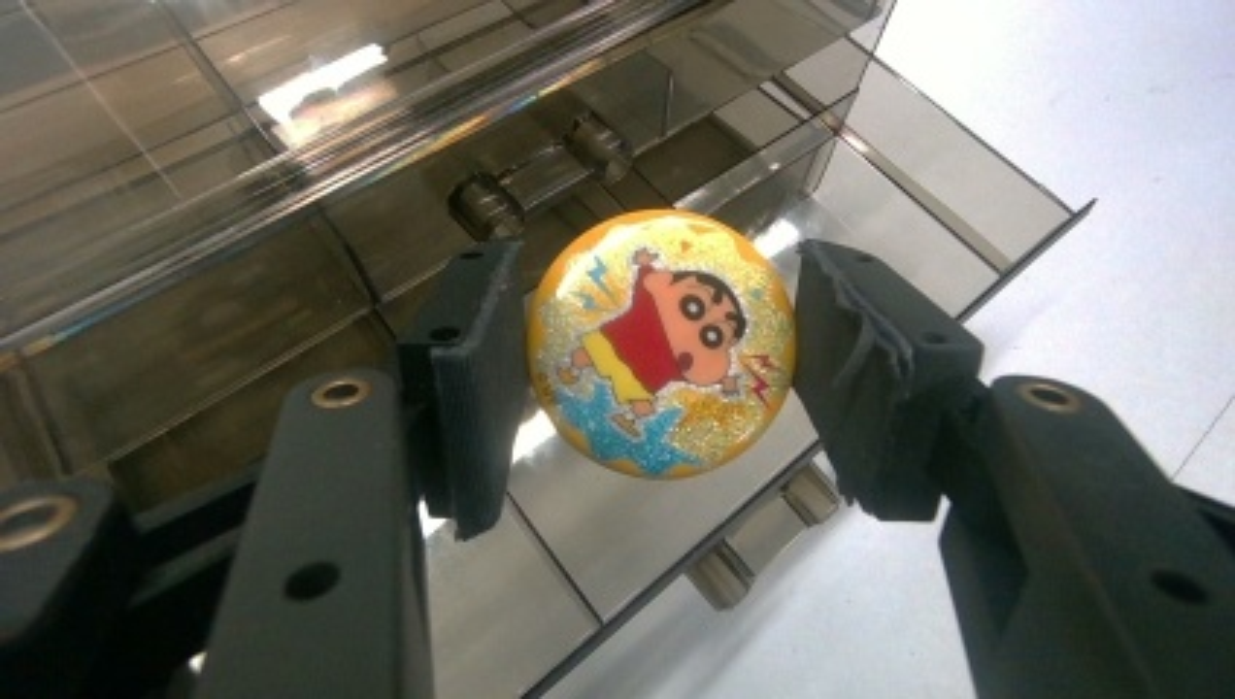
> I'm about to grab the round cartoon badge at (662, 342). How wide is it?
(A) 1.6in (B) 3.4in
(A)
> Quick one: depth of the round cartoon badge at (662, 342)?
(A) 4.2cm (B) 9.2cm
(B)
